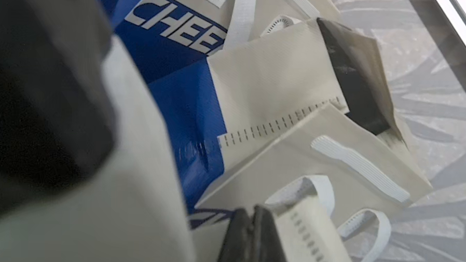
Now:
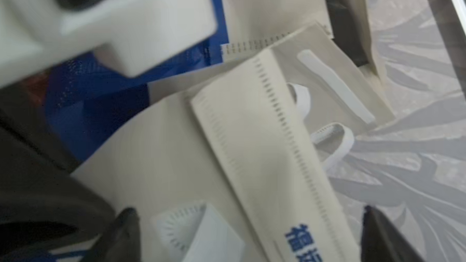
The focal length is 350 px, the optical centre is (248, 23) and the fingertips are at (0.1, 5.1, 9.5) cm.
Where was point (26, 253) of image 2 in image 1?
out of view
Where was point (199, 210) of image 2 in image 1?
out of view
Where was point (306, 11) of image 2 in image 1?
[313, 83]
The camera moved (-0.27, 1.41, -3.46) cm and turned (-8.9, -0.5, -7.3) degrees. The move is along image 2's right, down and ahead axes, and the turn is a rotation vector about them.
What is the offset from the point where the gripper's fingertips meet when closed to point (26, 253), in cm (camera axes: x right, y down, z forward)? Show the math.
Match in image 1: out of view, so can't triangulate
Depth ≈ 12.5 cm
Right of the camera ≈ -7.9 cm
Down from the camera ≈ 7.7 cm
From the fingertips = (right, down, depth) - fingertips = (-7.9, 7.7, 12.5) - (0.1, 5.1, 9.5) = (-8.0, 2.6, 3.0) cm
Would the fingertips close on that exact spot? no
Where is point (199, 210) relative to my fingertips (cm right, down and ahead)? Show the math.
Match in image 1: out of view, so can't triangulate
Depth ≈ 14.1 cm
Right of the camera ≈ -2.0 cm
Down from the camera ≈ 7.0 cm
From the fingertips = (right, down, depth) - fingertips = (-2.0, 7.0, 14.1) - (0.1, 5.1, 9.5) = (-2.1, 1.9, 4.6) cm
Would the fingertips close on that exact spot? no
